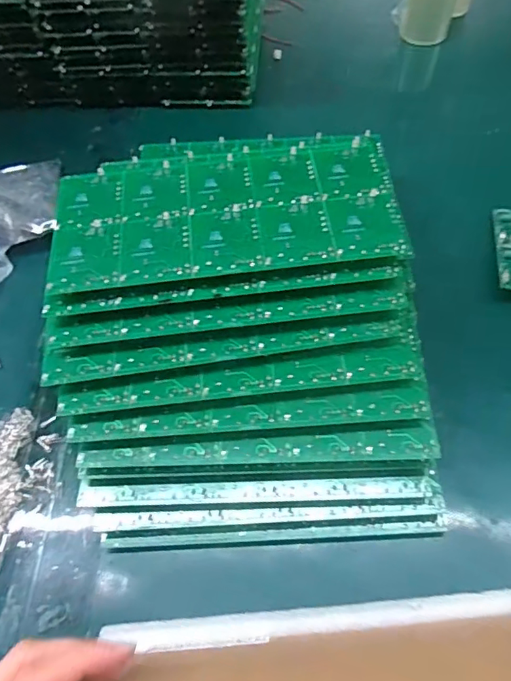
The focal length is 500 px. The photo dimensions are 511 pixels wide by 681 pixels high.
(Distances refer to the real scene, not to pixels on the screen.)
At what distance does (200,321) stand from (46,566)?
0.19m

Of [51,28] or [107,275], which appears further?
[51,28]

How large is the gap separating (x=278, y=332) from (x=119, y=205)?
0.14 meters

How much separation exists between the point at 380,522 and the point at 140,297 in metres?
0.21

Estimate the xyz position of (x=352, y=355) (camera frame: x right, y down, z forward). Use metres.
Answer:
(0.062, 0.010, 0.326)

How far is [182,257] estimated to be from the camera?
1.049 feet

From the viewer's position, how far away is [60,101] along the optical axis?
61.6 centimetres

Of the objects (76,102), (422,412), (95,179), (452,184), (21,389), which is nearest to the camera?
(422,412)

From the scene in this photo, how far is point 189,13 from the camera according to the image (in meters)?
0.51

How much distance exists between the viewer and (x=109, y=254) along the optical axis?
0.33 meters

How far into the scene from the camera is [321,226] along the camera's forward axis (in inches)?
12.95

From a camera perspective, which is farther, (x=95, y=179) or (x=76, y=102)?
(x=76, y=102)

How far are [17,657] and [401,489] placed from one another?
0.23 metres

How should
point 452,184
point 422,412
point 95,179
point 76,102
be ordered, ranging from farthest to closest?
1. point 76,102
2. point 452,184
3. point 95,179
4. point 422,412

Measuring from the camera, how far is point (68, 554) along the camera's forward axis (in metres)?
0.34

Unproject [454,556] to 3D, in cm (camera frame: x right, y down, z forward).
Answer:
(13.0, 14.2, 33.0)

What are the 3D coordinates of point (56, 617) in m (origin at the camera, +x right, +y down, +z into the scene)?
(-0.125, 0.174, 0.318)

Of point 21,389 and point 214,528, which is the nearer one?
point 214,528

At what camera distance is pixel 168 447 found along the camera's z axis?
12.63 inches

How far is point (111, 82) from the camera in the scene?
579 mm

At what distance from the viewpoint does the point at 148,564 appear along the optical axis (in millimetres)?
337

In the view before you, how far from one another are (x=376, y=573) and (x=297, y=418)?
12.0cm

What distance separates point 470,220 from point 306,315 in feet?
0.85
